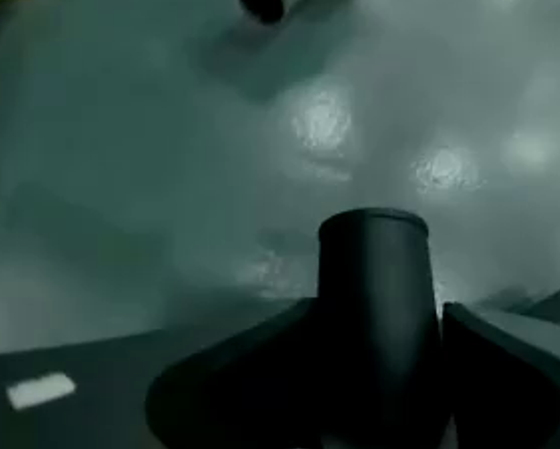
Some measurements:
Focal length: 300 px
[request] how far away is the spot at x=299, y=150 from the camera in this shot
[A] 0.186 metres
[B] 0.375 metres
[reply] [A]
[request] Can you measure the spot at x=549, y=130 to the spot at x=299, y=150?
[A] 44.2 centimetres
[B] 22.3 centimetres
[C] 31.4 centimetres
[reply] [B]
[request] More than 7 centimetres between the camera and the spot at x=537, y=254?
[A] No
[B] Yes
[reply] [B]
